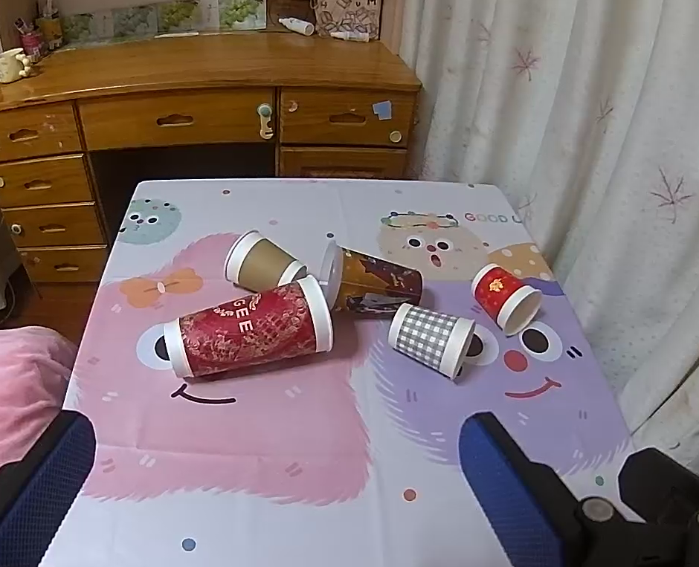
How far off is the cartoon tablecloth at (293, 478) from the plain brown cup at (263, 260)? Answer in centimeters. 29.5 cm
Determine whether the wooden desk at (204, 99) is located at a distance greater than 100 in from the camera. Nope
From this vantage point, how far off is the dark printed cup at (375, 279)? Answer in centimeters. 62.7 cm
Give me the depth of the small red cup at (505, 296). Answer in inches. 25.7 in
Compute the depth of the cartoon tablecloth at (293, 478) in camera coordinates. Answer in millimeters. 468 mm
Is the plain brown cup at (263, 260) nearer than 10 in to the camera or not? Nope
